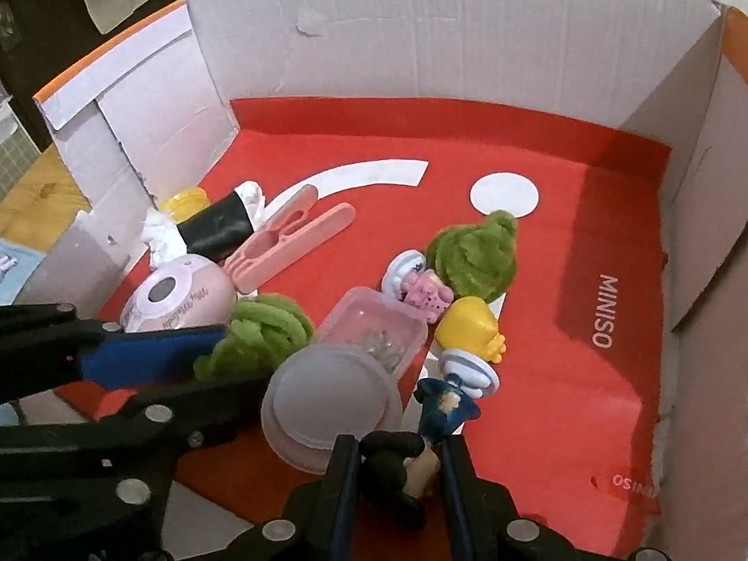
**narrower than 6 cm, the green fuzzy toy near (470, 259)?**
yes

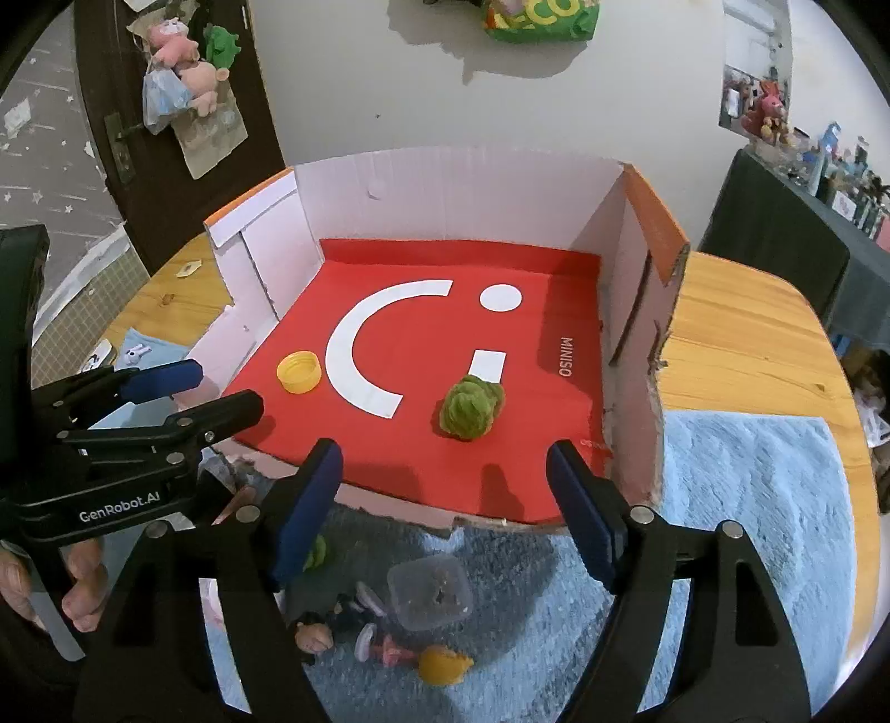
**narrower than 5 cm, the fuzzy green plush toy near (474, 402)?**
yes

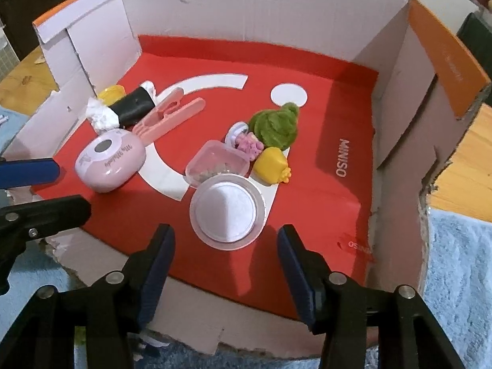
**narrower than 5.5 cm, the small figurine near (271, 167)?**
yes

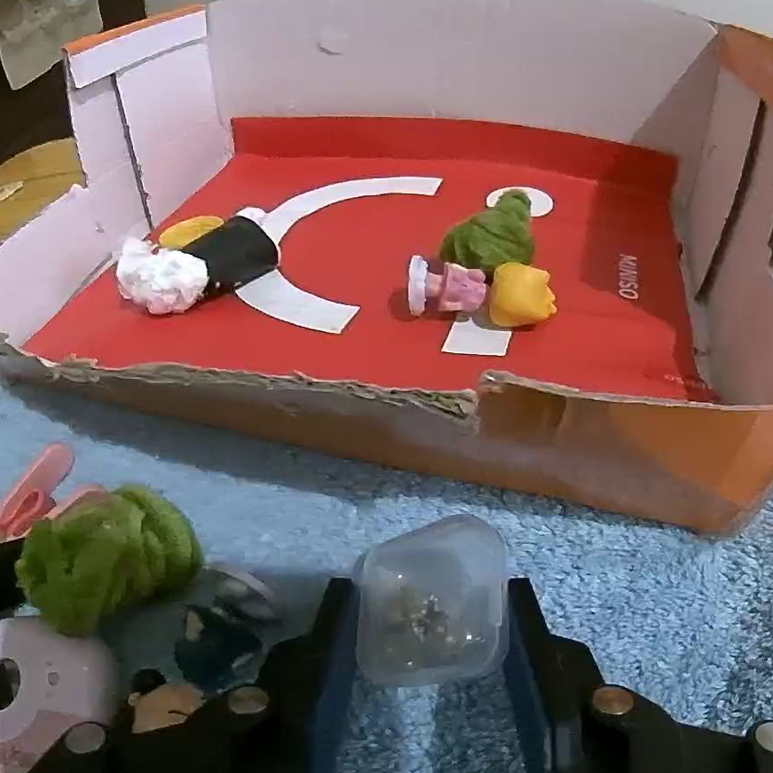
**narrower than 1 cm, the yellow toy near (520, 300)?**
no

